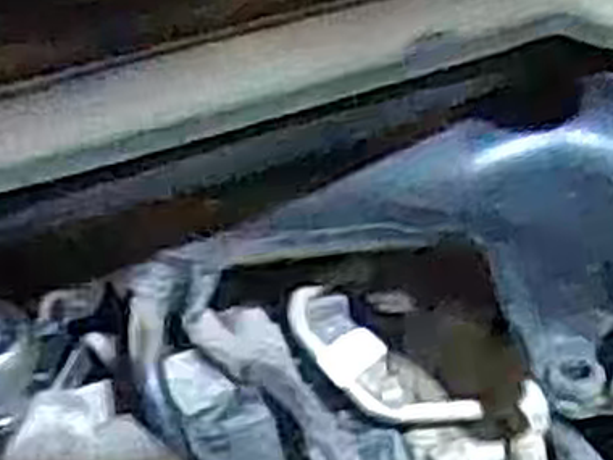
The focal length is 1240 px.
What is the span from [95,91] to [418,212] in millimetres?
145

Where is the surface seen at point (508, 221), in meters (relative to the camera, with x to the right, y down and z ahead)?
(0.074, -0.003, 0.451)

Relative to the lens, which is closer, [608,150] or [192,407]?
[608,150]

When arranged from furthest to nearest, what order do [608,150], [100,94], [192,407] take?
[192,407] → [608,150] → [100,94]

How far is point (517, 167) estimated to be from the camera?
446mm

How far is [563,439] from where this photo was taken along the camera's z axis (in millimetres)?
609

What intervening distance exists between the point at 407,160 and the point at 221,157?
0.313ft

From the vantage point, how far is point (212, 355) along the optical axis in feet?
1.72

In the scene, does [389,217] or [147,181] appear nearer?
[147,181]

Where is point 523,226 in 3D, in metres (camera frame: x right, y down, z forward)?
(0.079, -0.001, 0.452)

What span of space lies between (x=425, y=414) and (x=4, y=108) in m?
0.26

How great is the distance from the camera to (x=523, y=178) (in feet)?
1.46

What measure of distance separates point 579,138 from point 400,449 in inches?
7.26

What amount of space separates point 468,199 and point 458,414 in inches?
4.80

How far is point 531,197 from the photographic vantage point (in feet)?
1.47

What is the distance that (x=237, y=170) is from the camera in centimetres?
37.6

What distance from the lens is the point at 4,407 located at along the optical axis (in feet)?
1.25

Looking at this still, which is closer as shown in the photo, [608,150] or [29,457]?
[29,457]

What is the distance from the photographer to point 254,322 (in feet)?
1.80

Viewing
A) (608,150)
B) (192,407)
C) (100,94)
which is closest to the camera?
(100,94)

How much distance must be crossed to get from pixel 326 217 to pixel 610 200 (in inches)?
4.01

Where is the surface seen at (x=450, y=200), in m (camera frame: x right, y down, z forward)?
(0.052, -0.011, 0.449)

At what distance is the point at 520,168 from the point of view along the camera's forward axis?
0.45 metres
